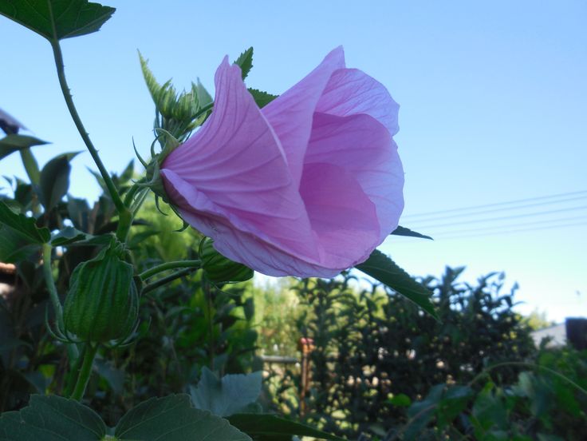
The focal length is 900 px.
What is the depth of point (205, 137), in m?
0.366
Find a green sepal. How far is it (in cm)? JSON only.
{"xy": [102, 298], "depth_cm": 37.2}
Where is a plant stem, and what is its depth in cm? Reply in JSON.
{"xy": [83, 129], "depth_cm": 36.8}
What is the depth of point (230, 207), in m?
0.348
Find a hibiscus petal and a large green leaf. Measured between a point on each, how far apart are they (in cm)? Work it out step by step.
Hibiscus petal: at (239, 173), depth ~ 34.8 cm
Large green leaf: at (175, 423), depth ~ 37.2 cm
Offset across the image ~ 10.6 cm
Depth offset = 37.2 - 34.8 = 2.4 cm
Straight-line distance = sqrt(offset across the image**2 + depth offset**2) = sqrt(10.6**2 + 2.4**2) = 10.9 cm
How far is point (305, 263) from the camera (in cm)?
33.9
